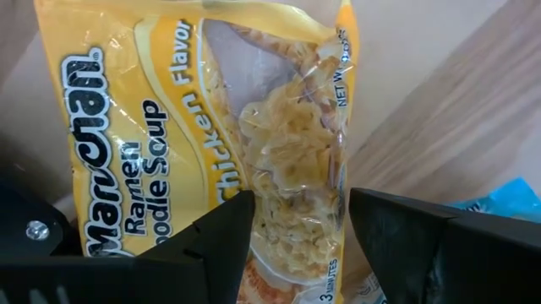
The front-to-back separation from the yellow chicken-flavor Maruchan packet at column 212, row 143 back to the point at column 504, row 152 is 2.6 cm.
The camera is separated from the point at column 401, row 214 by 7.4 cm.
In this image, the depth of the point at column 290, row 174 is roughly 9.7 cm.
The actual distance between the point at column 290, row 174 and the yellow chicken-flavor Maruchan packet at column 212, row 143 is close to 2.9 cm.
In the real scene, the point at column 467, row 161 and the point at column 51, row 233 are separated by 19.0 cm, point to point.
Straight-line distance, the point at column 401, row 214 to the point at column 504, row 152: 8.6 cm.
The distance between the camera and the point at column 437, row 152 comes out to 12.2 cm.
